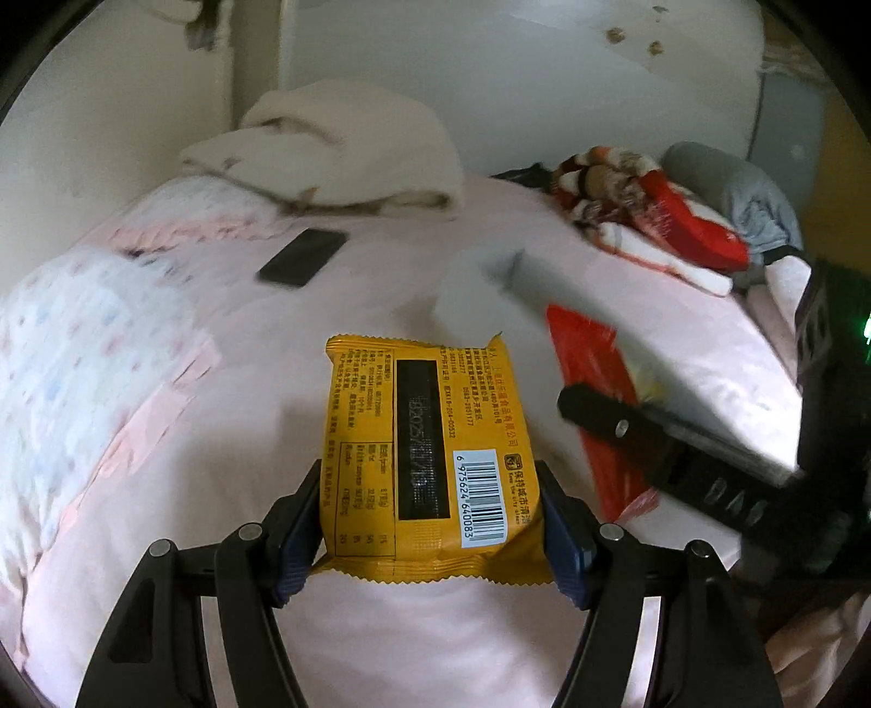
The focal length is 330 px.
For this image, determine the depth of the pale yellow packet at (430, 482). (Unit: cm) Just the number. 9
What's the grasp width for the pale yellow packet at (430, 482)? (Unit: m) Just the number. 0.06
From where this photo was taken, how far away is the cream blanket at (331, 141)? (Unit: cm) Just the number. 52
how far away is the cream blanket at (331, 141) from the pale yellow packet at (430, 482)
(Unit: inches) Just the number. 27
